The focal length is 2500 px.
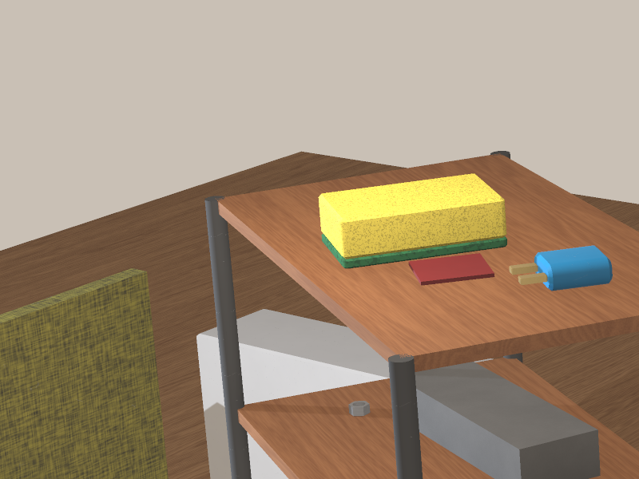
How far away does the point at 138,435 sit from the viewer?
2.239 m

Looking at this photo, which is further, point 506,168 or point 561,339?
point 506,168

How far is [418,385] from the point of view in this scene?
1705 mm

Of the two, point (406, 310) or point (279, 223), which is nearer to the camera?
point (406, 310)

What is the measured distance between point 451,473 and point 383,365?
7.400 ft

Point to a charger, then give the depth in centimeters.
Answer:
(566, 268), 147.3 centimeters

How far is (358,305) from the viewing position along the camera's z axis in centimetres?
148.3

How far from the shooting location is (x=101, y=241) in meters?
7.186

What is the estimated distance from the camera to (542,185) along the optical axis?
1709 millimetres

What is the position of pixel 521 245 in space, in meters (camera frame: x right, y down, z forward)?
(0.127, 0.004, 1.575)

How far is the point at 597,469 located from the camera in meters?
1.604

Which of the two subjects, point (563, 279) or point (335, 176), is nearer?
point (563, 279)

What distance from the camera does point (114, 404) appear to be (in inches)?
87.13

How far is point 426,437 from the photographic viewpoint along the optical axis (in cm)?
169.8

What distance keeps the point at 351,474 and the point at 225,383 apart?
16.9cm

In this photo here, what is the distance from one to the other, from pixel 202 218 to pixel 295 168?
57.6 cm

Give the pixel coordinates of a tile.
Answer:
[450,269]

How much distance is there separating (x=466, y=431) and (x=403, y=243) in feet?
0.506

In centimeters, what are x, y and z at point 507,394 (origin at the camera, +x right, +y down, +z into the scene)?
(12.6, 10.4, 167.3)
